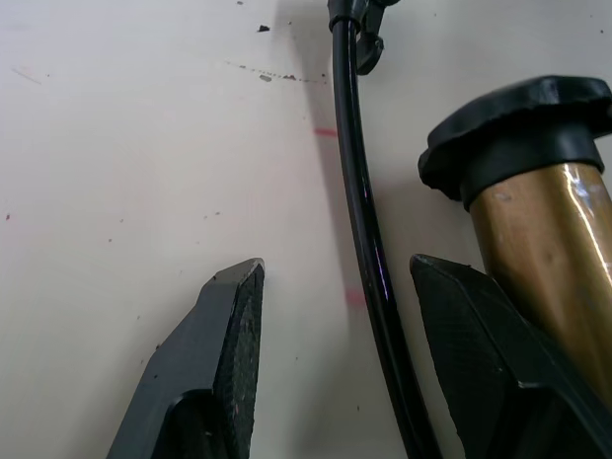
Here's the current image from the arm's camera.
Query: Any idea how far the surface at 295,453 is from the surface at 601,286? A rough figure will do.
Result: About 7 cm
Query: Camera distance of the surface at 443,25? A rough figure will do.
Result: About 14 cm
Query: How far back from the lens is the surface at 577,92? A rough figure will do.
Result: About 8 cm
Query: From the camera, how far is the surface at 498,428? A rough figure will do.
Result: About 6 cm
